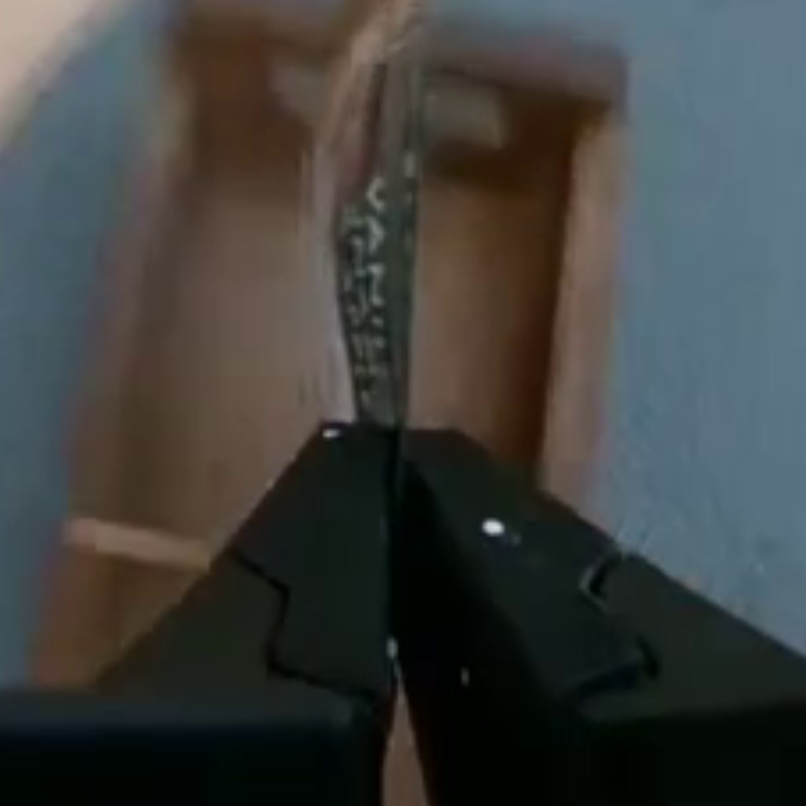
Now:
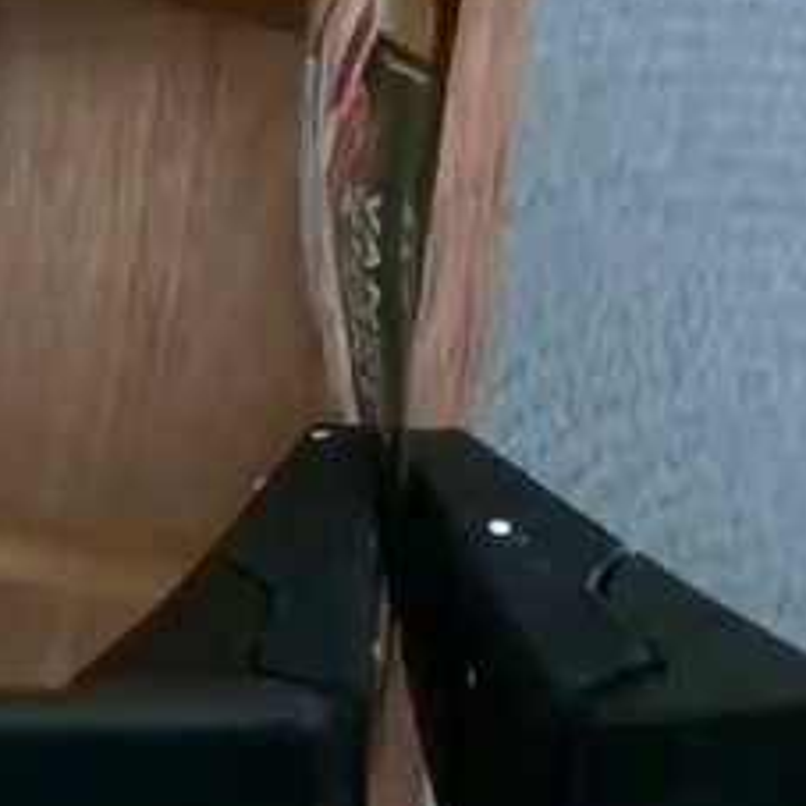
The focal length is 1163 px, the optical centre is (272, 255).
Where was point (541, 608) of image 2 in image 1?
on the gripper
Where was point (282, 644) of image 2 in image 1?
on the gripper
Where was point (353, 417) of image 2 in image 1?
on the gripper
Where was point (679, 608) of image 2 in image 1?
on the gripper
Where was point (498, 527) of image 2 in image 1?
on the gripper
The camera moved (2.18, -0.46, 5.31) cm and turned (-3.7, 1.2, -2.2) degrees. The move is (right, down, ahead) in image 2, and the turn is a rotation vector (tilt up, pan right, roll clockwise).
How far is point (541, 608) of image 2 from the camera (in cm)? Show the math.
Same point in image 1: it moves with the camera, so can't triangulate
Estimated depth ≈ 6.9 cm
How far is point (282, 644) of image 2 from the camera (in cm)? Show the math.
Same point in image 1: it moves with the camera, so can't triangulate
Estimated depth ≈ 6.4 cm
